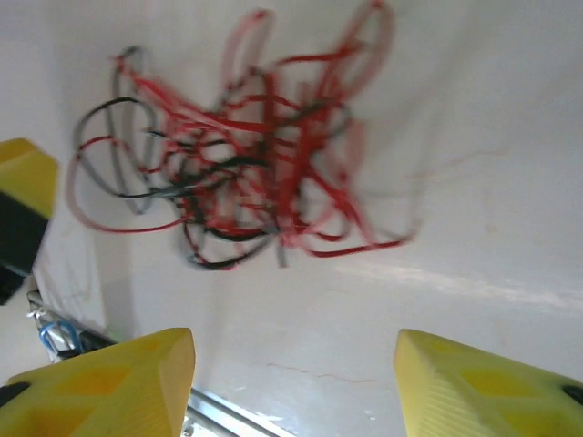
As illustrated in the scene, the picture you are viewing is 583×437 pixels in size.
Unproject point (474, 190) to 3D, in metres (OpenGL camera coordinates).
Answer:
(0.083, 0.013, -0.161)

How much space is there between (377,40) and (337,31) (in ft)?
0.073

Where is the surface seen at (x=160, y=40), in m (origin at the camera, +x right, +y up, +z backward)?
(-0.092, 0.128, -0.254)

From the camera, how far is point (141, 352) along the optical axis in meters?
0.076

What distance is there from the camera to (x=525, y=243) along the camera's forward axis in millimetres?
155

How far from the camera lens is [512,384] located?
6.9 centimetres

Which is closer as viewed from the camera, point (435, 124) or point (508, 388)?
point (508, 388)

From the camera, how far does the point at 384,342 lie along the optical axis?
0.213 metres

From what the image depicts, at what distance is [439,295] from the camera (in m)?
0.185

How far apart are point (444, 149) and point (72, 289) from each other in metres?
0.530

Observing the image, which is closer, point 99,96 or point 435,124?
point 435,124

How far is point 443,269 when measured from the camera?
0.589 ft

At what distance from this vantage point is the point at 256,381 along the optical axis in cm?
30.2

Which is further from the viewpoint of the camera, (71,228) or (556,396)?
(71,228)

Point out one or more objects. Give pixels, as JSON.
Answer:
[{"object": "blurred cables", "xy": [263, 155]}]

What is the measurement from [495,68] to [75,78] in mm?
356

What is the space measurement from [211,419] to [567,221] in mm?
362

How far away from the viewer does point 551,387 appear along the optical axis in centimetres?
6.3
